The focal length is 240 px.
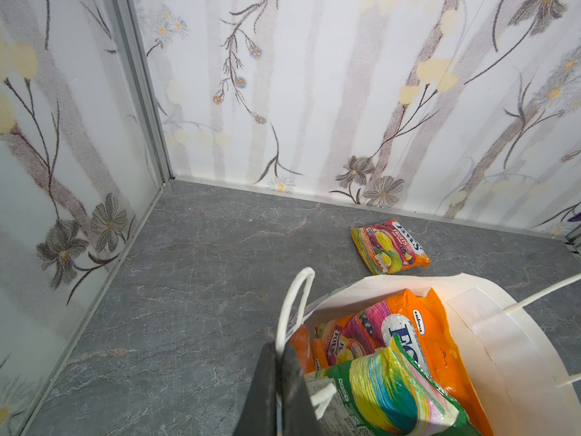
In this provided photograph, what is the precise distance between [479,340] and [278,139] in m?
0.47

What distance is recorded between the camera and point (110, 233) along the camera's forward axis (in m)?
0.45

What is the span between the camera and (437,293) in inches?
10.83

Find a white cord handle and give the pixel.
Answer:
[295,298]

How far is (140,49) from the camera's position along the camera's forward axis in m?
0.43

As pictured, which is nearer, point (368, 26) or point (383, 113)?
point (368, 26)

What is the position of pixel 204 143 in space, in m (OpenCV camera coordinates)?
(-0.206, -0.167, 0.568)

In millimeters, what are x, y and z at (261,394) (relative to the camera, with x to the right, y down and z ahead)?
(-8, 46, 68)

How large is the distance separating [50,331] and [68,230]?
14.1 cm

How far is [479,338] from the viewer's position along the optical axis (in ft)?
0.88

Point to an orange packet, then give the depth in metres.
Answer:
[425, 321], 0.269 metres

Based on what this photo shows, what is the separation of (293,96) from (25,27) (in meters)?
0.39

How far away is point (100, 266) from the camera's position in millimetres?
431

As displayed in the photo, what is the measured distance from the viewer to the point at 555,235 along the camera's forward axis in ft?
2.46

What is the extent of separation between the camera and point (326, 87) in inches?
19.33

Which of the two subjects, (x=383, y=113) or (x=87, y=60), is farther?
(x=383, y=113)

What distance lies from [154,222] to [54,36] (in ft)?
1.04

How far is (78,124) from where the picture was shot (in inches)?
13.63

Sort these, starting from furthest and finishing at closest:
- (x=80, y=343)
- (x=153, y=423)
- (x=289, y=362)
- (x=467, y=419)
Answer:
(x=80, y=343) → (x=153, y=423) → (x=467, y=419) → (x=289, y=362)
